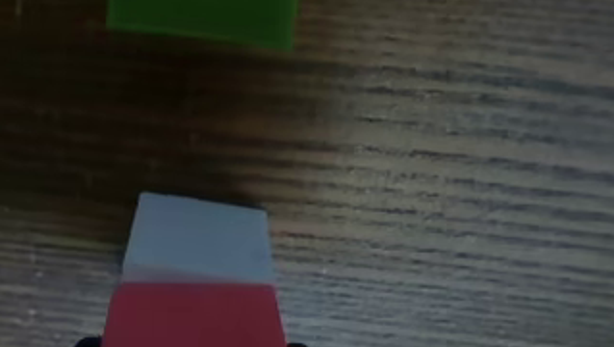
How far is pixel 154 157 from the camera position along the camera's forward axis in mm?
120

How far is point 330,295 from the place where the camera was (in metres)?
0.138

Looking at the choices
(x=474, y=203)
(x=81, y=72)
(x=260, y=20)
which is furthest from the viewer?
(x=474, y=203)

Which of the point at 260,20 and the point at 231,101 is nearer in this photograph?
the point at 260,20

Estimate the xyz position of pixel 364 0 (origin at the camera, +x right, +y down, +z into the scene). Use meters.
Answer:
(0.010, -0.031, 0.114)

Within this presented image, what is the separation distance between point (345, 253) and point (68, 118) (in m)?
0.063

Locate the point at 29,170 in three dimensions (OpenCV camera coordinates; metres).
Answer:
(-0.055, 0.000, 0.117)

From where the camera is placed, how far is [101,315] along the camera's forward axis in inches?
5.22

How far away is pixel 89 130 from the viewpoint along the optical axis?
4.55 inches

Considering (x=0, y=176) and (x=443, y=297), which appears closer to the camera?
(x=0, y=176)

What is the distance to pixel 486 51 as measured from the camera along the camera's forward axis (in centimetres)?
12.1

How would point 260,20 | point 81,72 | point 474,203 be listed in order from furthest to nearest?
1. point 474,203
2. point 81,72
3. point 260,20

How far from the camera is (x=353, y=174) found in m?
0.127

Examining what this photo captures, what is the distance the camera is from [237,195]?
4.95 inches

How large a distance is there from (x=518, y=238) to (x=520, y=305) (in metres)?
0.017

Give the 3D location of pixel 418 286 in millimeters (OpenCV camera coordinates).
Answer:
(23, 24, 140)

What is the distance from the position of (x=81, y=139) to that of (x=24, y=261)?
31mm

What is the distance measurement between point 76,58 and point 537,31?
8.4 centimetres

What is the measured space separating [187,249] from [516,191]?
6.7 centimetres

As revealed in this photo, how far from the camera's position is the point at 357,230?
133mm

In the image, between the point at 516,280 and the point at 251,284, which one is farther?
the point at 516,280

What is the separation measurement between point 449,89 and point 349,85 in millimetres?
19

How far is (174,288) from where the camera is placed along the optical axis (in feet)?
0.310
